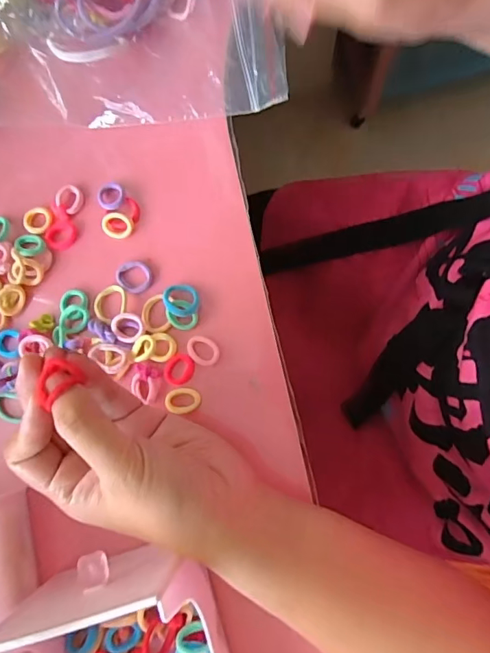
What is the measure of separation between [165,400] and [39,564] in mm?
125

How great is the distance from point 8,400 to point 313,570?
0.218m

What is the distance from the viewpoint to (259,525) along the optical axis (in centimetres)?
23.5

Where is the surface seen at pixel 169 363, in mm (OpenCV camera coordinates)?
(-49, 24, 302)

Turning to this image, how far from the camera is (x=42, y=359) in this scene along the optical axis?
0.733 feet

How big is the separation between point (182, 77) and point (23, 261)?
160 mm

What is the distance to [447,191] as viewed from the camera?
46.6 cm

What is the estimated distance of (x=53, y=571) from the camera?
0.949 ft

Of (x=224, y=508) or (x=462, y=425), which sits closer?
(x=224, y=508)

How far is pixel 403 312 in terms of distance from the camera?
43.8cm

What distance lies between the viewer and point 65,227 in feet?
1.043

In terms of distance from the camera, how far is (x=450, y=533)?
44.3 centimetres

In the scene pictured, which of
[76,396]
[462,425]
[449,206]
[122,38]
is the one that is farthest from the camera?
[449,206]

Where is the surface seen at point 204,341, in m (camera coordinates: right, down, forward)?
(-0.026, 0.010, 0.302)

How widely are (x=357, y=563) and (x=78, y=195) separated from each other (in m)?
0.285

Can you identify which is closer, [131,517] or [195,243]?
[131,517]

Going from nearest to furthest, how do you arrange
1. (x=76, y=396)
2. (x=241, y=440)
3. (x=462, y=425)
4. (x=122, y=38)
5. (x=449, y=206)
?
(x=76, y=396) < (x=241, y=440) < (x=122, y=38) < (x=462, y=425) < (x=449, y=206)

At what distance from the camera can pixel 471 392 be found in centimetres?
34.5

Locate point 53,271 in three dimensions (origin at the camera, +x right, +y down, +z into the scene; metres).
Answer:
(-0.130, -0.037, 0.318)

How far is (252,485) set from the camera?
24.6cm

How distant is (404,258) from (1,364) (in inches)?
15.17

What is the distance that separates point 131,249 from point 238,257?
0.239 feet

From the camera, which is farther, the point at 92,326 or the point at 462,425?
the point at 462,425
